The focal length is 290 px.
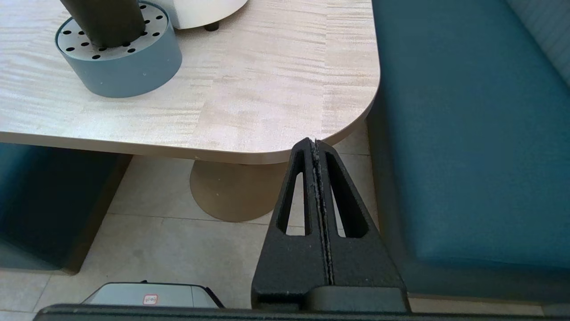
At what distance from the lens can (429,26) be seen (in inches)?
33.68

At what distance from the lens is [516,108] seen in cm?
67.2

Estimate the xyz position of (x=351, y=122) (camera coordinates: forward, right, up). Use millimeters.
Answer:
(295, 66, 41)

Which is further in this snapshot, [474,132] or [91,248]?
[91,248]

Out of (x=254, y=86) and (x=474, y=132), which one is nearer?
(x=254, y=86)

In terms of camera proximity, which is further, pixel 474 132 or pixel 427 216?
pixel 474 132

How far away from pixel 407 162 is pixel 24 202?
883 mm

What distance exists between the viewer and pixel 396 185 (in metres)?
0.638

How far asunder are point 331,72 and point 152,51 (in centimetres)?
19.8

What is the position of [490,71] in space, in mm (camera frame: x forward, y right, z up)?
(742, 529, 238)

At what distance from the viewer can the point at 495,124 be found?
2.125ft

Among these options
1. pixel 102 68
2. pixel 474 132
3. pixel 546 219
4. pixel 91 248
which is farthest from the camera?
pixel 91 248

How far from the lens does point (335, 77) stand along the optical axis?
324mm

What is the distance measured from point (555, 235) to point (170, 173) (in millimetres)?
1094

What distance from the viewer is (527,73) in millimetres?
736

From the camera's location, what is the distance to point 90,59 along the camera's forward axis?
0.284 metres

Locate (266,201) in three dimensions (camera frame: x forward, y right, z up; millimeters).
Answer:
(1019, -68, -135)

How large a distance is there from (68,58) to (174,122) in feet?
0.406

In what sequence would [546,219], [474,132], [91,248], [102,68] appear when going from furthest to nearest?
1. [91,248]
2. [474,132]
3. [546,219]
4. [102,68]

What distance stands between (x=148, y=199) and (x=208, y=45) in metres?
0.829

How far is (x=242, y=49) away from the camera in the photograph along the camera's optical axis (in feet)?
1.178

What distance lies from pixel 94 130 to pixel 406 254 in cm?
55.6

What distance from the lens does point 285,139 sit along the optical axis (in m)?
0.280
